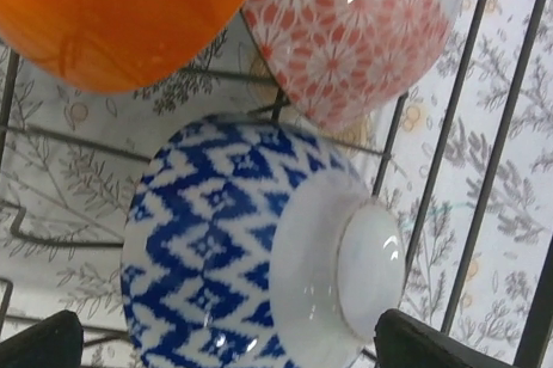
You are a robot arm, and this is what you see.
Hey, how wide's the blue bowl @ (233, 263), in m? No need to be exact. Reply in plain English. -> A gripper closing on the blue bowl @ (233, 263) needs an opening of about 0.10 m.
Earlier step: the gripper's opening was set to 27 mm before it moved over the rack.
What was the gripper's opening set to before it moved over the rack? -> The gripper's opening was set to 27 mm.
How far away from the viewer does the blue bowl @ (233, 263) sit, in m? No need to be exact. Reply in plain English. -> The distance from the camera to the blue bowl @ (233, 263) is 0.15 m.
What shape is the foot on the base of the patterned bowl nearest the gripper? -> Round, like a ring
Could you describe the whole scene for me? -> Several colourful pieces of crockery rest on a dark wire rack, including a blue and white one, a pink and white one and a plain orange one. Beneath the rack is a pale surface printed with leafy sprigs. Two dark gripper tips show at the lower edges of the view.
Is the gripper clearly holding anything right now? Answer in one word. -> No
